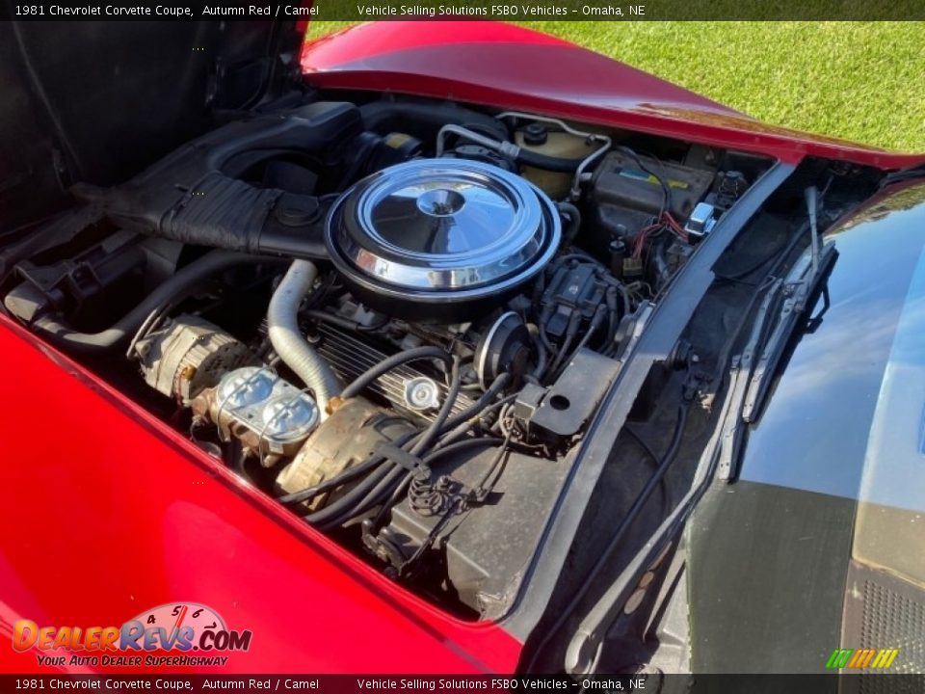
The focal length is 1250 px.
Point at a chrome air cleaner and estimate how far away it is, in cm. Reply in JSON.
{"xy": [440, 238], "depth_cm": 198.0}
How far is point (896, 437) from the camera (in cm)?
163.9
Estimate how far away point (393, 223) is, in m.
2.011
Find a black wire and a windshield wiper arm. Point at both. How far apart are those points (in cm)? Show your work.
Black wire: at (393, 364), depth ≈ 187.8 cm
Windshield wiper arm: at (776, 342), depth ≈ 183.3 cm
Offset in the image plane ≈ 56.3 cm
Depth offset = 187.8 − 183.3 = 4.5 cm
Total distance = √(offset in the image plane² + depth offset²) = √(56.3² + 4.5²) = 56.5 cm
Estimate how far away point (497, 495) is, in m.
1.729
